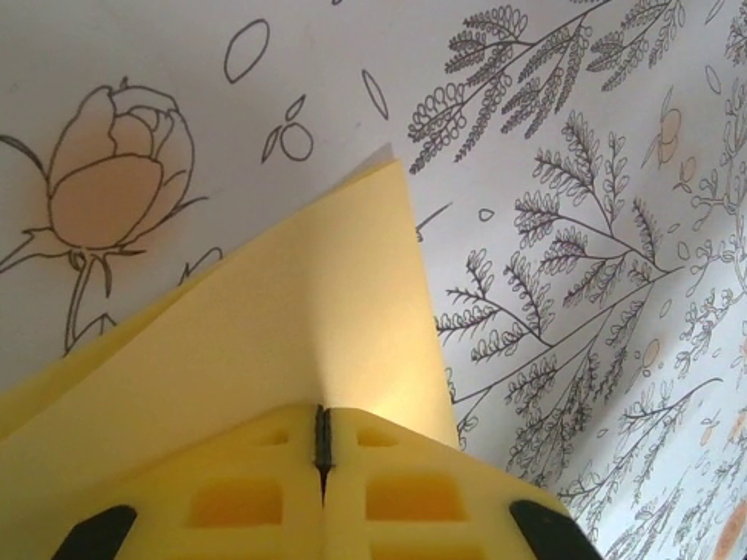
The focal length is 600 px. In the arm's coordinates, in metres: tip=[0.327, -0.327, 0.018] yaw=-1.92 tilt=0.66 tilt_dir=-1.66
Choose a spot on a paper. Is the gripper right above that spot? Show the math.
Paper: at (313, 316)
Spot straight below the gripper: (314, 431)
Gap right in the image ≈ 0.000 m
Gap up in the image ≈ 0.020 m
Image right, in the arm's axes = (cos(yaw), sin(yaw)) = (cos(-1.92), sin(-1.92)) = (-0.342, -0.940)
Image up, in the arm's axes = (-sin(yaw), cos(yaw)) = (0.940, -0.342)
Move = gap right × image right + gap up × image up = 0.000 × (-0.342, -0.940) + 0.020 × (0.940, -0.342) = (0.019, -0.007) m
Goal = tip + move = (0.327, -0.327) + (0.019, -0.007) = (0.346, -0.334) m
Length of the move = √(0.019² + (-0.007)²) = 0.02025 m
Lined up (within 0.02 m)? 0.02025 ≥ 0.02, so no
